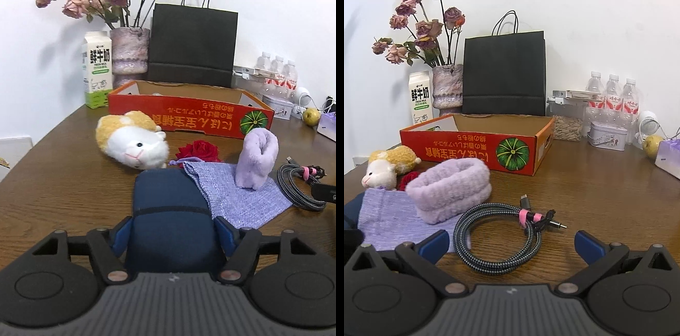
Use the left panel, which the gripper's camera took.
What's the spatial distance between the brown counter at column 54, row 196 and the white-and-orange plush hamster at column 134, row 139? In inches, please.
5
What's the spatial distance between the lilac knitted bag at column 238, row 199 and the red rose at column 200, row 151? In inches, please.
3
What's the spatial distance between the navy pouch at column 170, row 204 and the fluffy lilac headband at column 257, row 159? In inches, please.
4
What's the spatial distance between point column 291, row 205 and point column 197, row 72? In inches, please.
18
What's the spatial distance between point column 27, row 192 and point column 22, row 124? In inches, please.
28
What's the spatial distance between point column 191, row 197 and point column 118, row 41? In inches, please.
20
